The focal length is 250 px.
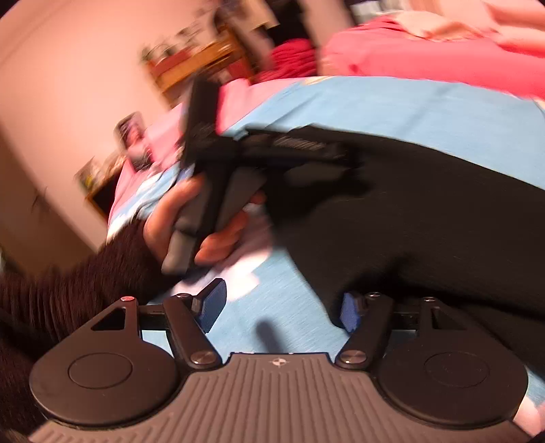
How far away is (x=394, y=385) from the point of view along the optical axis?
4.3 centimetres

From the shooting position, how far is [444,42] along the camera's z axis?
63.9cm

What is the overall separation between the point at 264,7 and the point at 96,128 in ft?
5.417

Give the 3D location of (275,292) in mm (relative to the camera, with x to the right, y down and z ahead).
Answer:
(-2, 58, 201)

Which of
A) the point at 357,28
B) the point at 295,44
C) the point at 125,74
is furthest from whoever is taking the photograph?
the point at 295,44

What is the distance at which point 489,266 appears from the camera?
4.62 inches

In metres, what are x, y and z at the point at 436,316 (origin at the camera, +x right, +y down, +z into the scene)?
(0.057, 0.034, 0.074)

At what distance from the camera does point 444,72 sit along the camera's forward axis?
1.960 ft

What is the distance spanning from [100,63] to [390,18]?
2.051 m

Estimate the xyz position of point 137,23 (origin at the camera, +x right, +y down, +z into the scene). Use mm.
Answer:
(-1136, -1596, 1348)

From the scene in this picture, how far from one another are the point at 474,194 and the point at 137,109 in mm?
2175

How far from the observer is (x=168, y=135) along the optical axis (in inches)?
28.58

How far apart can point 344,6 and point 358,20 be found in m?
0.177

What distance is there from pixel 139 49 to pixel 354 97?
6.490 ft

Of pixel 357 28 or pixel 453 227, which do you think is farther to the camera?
pixel 357 28

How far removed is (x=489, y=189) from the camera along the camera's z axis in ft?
0.494

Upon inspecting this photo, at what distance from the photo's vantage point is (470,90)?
29.1cm

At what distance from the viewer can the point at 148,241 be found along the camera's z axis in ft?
0.768

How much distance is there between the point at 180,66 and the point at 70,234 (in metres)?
1.616

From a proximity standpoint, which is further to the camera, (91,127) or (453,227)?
(91,127)

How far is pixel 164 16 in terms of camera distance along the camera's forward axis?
1.417 m

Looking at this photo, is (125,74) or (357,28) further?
(125,74)

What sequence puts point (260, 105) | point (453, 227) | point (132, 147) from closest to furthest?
point (453, 227)
point (132, 147)
point (260, 105)
